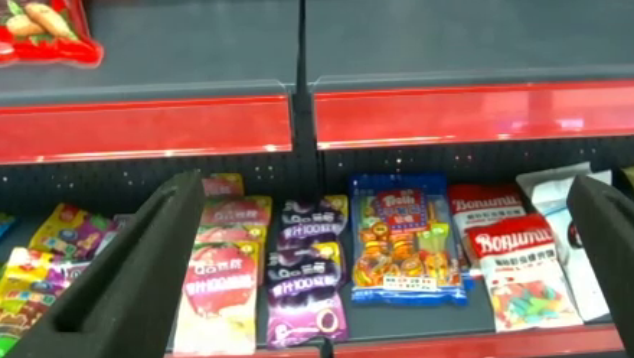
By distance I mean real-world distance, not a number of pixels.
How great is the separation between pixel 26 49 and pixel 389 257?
460 mm

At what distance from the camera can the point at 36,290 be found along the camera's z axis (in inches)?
27.19

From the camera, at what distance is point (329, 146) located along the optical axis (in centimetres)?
32.8

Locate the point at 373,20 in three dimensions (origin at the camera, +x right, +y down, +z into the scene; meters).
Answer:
(0.047, -0.126, 0.383)

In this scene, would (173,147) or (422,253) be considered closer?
(173,147)

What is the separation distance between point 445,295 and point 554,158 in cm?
32.3

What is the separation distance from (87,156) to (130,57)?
0.263ft

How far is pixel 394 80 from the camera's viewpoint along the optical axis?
31.6 centimetres

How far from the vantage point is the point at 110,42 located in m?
0.383

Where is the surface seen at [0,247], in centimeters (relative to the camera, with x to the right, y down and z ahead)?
(-51.2, 11.3, 79.5)

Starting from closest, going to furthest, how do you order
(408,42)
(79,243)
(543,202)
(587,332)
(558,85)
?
1. (558,85)
2. (408,42)
3. (587,332)
4. (543,202)
5. (79,243)

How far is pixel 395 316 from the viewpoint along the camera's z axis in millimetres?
600

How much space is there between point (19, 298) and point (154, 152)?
1.657ft

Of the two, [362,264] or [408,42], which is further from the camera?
[362,264]

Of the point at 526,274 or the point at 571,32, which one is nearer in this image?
the point at 571,32

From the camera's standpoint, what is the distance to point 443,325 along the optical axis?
0.588m

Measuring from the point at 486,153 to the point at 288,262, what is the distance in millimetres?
355

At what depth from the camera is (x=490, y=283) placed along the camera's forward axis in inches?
23.90

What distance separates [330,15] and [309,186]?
1.292ft

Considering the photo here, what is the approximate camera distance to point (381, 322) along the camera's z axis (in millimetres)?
597

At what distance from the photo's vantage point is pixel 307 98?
1.093ft

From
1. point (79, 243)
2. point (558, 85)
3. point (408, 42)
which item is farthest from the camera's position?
point (79, 243)

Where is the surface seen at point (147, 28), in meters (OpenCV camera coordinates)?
(-0.135, -0.120, 0.396)
